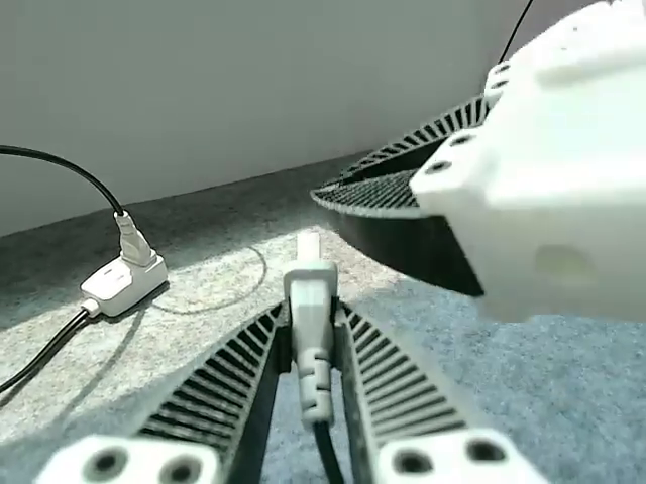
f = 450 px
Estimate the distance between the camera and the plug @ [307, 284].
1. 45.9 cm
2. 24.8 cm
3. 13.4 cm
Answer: 3
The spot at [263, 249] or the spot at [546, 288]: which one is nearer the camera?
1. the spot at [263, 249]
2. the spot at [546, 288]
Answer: 2
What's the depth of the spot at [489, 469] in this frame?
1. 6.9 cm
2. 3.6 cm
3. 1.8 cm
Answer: 1
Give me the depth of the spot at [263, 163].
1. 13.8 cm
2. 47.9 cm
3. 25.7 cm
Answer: 2
